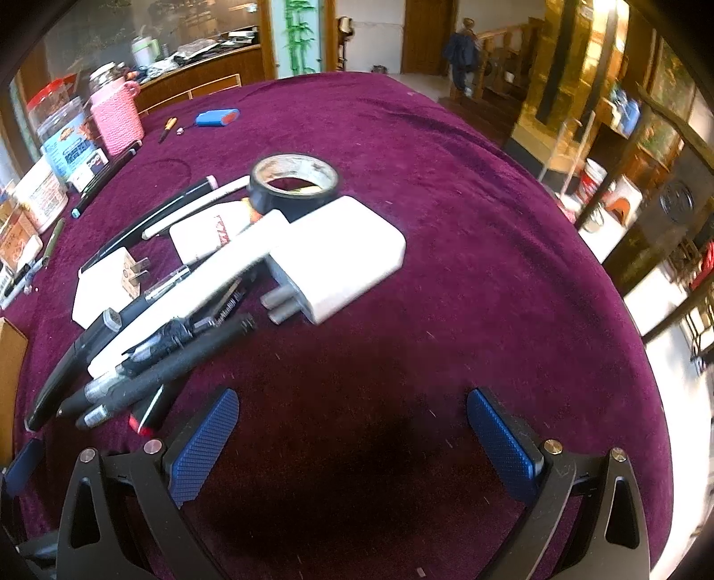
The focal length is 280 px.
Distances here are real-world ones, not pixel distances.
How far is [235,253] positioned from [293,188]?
0.10 meters

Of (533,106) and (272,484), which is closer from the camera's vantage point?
(272,484)

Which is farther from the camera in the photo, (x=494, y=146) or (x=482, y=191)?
(x=494, y=146)

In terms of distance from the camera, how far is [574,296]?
138 mm

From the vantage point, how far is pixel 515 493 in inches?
2.32

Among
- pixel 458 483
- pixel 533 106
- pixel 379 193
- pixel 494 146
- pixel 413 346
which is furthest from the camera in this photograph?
pixel 533 106

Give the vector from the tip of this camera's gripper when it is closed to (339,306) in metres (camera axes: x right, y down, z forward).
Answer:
(-0.007, -0.037, 0.003)

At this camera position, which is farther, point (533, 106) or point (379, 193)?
point (533, 106)

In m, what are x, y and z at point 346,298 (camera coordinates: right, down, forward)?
(-0.003, -0.004, 0.129)

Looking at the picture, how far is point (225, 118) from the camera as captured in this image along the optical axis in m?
0.28

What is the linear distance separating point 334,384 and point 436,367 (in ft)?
0.16

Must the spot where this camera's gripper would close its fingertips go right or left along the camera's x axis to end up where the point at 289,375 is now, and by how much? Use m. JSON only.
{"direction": "left", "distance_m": 0.029}

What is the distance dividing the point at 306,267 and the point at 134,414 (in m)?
0.11

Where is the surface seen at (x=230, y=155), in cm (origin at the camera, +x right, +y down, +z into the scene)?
(-12.7, -15.7, 23.2)

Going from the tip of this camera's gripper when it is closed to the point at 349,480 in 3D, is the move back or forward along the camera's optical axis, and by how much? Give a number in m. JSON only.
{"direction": "back", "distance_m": 0.034}

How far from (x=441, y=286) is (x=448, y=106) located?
318.0 cm

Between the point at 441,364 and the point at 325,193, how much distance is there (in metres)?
0.11

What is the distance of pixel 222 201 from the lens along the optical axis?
18.7cm

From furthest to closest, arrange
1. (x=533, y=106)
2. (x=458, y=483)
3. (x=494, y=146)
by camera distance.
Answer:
(x=533, y=106), (x=494, y=146), (x=458, y=483)

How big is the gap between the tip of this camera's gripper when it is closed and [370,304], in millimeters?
40

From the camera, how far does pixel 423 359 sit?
124mm

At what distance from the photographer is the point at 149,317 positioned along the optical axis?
101mm

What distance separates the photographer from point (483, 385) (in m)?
0.12

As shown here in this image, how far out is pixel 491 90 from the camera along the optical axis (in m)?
1.91

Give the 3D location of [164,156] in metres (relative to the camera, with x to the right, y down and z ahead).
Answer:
(-0.245, -0.197, 0.254)

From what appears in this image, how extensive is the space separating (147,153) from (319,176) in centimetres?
32.8

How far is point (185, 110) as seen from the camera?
367 millimetres
